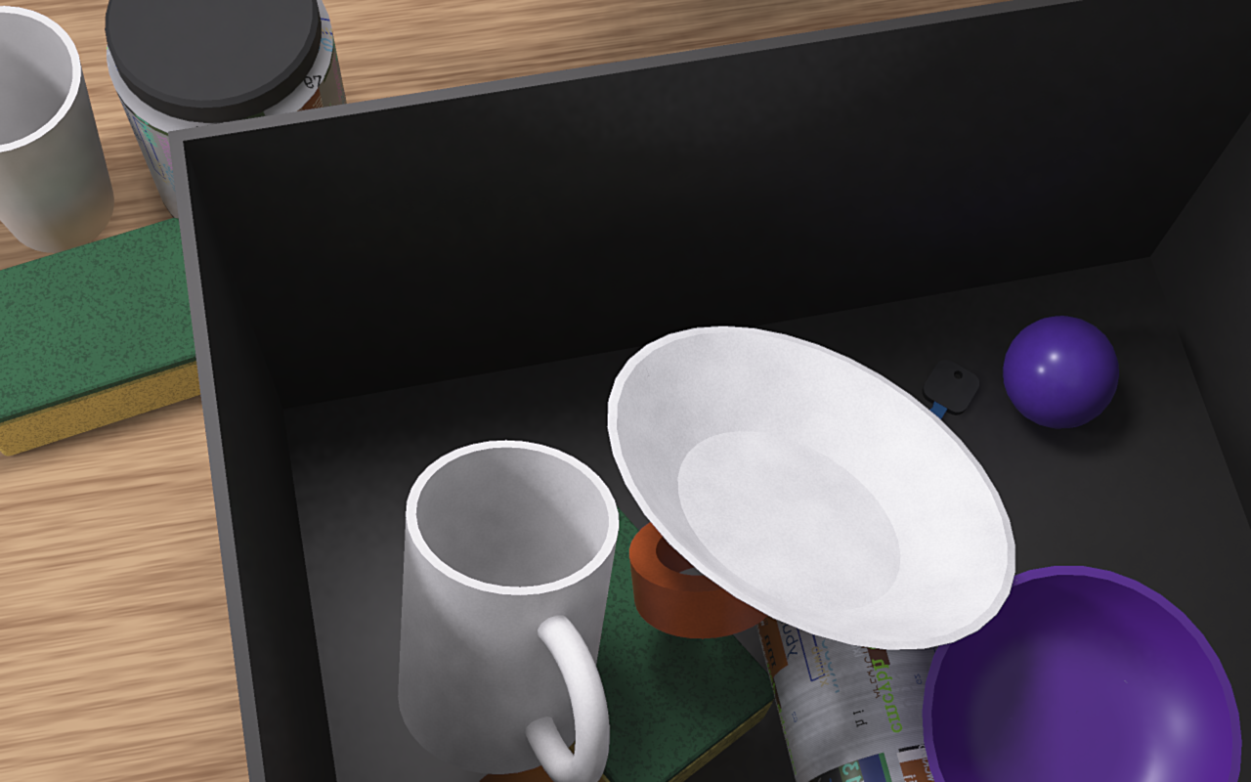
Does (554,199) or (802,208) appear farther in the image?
(802,208)

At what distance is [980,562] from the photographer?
563 mm

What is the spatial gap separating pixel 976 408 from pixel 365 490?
26.5cm

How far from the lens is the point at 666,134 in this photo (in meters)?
0.587

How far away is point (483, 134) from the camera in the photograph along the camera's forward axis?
0.563 metres

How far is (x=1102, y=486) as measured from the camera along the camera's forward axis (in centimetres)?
73.1

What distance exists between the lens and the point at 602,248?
65.5 cm

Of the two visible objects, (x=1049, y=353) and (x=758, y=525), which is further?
(x=1049, y=353)

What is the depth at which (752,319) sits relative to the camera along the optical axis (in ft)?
2.446

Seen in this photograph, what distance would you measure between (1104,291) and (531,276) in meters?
0.272

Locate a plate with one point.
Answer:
[811,488]

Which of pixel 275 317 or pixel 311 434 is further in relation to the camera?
pixel 311 434

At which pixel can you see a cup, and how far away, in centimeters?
(61, 155), 68.6 centimeters

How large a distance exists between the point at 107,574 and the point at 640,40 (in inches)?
13.58

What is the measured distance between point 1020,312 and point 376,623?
31.2 cm

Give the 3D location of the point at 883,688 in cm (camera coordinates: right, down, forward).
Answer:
(8.5, 9.8, 56.3)

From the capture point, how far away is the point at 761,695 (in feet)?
1.992

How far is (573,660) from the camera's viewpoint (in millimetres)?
499

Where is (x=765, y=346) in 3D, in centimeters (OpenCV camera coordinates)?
(5.0, -1.6, 60.5)
